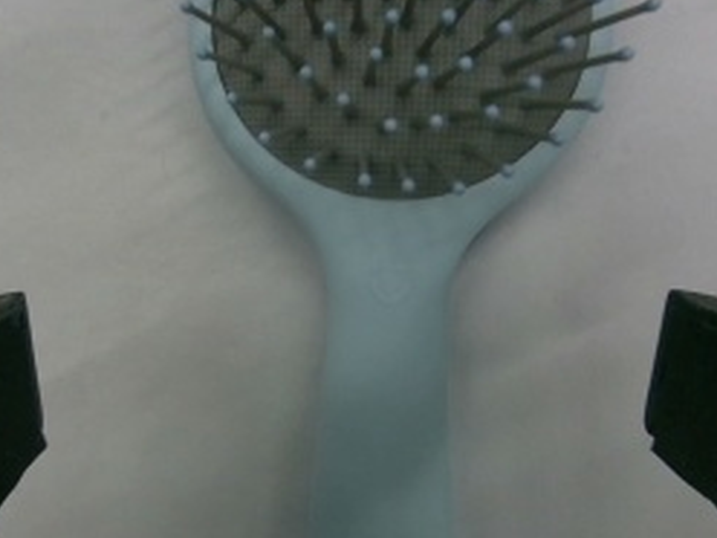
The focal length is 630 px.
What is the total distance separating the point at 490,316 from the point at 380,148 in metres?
0.048

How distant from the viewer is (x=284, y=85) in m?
0.094

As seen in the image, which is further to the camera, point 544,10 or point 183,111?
point 183,111

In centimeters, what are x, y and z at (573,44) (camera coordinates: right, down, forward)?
(3.1, -3.2, 9.4)

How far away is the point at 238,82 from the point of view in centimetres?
9.4

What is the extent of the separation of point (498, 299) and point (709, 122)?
0.053 m

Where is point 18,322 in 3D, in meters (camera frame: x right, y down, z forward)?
(-0.044, 0.007, 0.078)

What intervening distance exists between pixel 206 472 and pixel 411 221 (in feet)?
0.221

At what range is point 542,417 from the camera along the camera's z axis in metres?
0.127

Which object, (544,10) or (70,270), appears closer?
(544,10)

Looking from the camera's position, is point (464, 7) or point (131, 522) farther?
point (131, 522)

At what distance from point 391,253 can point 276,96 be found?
32mm

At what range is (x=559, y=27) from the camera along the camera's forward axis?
0.095 m

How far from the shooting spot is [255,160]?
96 millimetres

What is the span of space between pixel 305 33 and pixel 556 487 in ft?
0.317

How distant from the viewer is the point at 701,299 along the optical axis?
87 mm

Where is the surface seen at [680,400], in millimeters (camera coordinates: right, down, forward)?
(43, 18, 89)

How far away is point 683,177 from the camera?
12.7 cm

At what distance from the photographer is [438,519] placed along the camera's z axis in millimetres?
94

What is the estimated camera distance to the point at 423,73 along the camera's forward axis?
0.092 meters

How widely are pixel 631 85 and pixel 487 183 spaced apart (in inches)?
1.99
